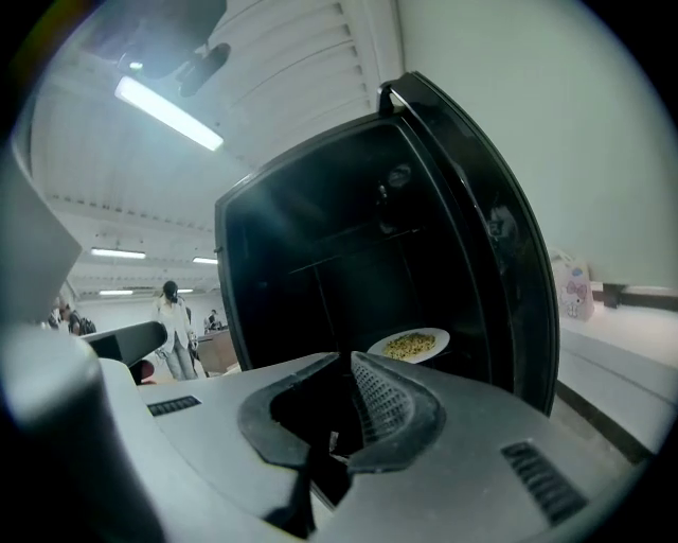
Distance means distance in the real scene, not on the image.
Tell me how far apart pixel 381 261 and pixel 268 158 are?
9.431ft

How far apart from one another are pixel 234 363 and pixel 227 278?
344.6cm

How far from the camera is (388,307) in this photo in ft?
1.423

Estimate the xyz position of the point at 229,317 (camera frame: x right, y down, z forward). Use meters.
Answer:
(-0.174, 0.071, 0.209)

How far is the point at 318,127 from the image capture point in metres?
1.918

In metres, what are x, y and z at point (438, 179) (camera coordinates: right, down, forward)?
(0.114, -0.109, 0.156)

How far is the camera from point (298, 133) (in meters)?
1.909

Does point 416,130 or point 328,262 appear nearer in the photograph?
point 416,130

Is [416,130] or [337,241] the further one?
[337,241]

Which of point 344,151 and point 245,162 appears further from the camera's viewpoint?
point 245,162

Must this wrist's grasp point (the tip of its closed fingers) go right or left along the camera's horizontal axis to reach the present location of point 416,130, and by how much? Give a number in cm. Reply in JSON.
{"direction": "right", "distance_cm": 10.5}

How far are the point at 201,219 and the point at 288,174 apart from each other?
411.2 centimetres

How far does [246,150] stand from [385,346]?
9.736 feet

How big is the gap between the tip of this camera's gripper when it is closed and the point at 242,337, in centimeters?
18.0

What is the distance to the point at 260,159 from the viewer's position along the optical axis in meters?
2.124

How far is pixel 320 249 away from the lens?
486mm

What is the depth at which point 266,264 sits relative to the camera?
30.7 centimetres

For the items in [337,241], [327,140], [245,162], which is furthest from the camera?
[245,162]

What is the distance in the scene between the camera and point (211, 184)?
6.917ft

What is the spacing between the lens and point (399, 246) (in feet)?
1.409

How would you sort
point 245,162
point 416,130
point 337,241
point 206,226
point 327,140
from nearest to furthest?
point 416,130 < point 327,140 < point 337,241 < point 245,162 < point 206,226

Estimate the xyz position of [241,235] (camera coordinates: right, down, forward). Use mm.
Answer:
(-187, -66, 261)

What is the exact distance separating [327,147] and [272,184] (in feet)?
0.357

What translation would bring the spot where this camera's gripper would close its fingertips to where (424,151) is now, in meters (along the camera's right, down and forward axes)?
(0.112, -0.208, 0.055)

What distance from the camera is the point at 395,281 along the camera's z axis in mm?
429

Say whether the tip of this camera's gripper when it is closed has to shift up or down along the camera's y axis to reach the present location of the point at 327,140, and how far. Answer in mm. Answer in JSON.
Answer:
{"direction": "up", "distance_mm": 249}

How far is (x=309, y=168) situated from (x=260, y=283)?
0.726 ft
